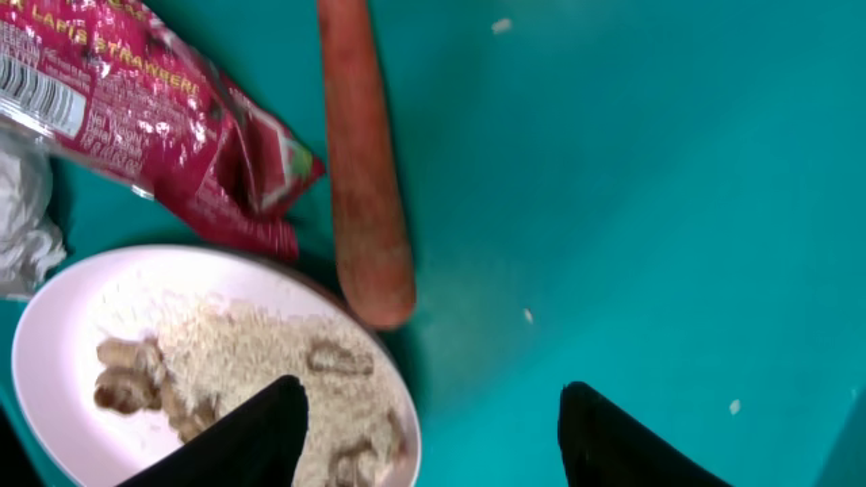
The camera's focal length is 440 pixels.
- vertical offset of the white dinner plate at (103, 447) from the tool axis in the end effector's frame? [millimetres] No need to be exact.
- 120 millimetres down.
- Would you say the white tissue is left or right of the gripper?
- Left.
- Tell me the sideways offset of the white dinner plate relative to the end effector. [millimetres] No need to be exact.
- 170 millimetres left.
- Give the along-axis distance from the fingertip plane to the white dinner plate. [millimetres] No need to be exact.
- 84 millimetres.
